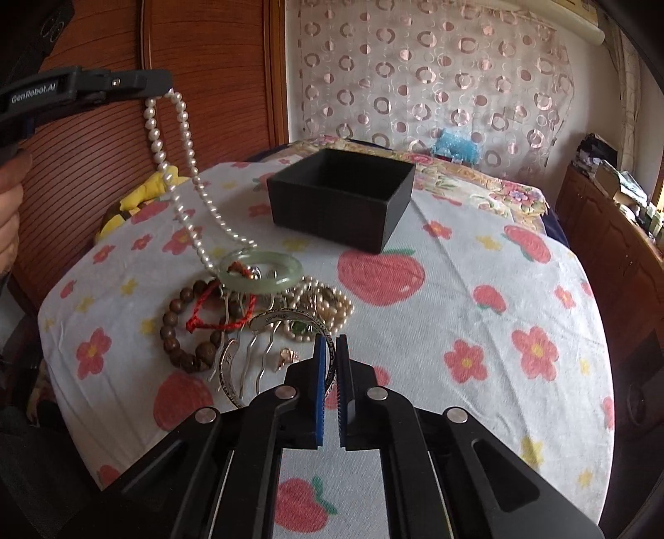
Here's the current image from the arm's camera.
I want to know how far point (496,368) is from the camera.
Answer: 152 mm
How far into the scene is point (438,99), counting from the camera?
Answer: 1477 mm
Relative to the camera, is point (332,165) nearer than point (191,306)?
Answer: no
